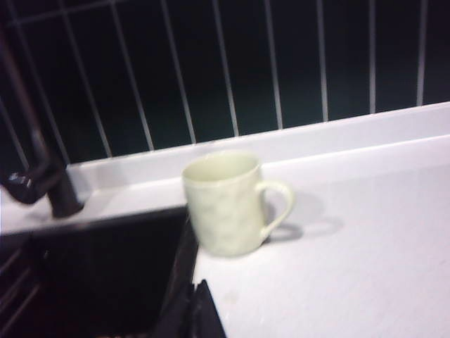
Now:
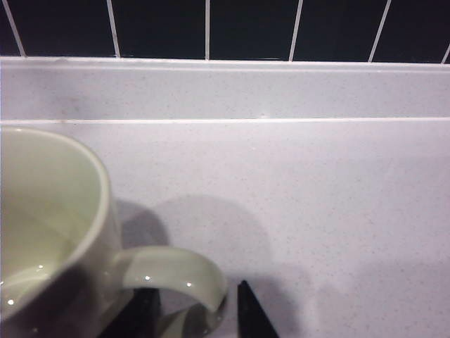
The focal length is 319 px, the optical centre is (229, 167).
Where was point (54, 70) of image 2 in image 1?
[209, 147]
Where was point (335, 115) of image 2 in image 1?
[359, 147]
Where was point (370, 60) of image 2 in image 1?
[372, 113]
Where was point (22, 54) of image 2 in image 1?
[194, 143]
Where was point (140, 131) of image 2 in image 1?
hidden
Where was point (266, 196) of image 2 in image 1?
[321, 184]
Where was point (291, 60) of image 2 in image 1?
[326, 121]
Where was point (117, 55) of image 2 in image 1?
[237, 136]
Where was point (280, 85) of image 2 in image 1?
[322, 135]
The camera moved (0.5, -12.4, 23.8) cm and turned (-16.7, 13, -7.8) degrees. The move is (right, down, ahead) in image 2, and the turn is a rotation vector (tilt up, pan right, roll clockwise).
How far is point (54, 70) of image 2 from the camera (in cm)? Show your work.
Match in image 1: (209, 147)
Lens distortion: small
Corrected for the turn = (209, 147) rotated by (16.7, -13, 7.8) degrees = (140, 38)
Parallax in x = 140 − 54 = 86 px
Pixels from centre = 140 − 229 = -89 px
Depth = (focal length × move right − pixels from centre × move ahead) ÷ parallax = (319 × 0.5 − (-89) × 23.8) ÷ 86 = (159.5 − (-2118.2)) ÷ 86 = 2277.7 ÷ 86 = 26.5 cm
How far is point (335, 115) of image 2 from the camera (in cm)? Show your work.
Match in image 1: (359, 147)
Lens distortion: small
Corrected for the turn = (359, 147) rotated by (16.7, -13, 7.8) degrees = (293, 67)
Parallax in y = 67 − 115 = -48 px
Pixels from centre = 67 − 167 = -100 px
Depth = (focal length × move down − pixels from centre × move ahead) ÷ parallax = (319 × (-12.4) − (-100) × 23.8) ÷ (-48) = (-3955.6 − (-2380)) ÷ (-48) = -1575.6 ÷ (-48) = 32.8 cm
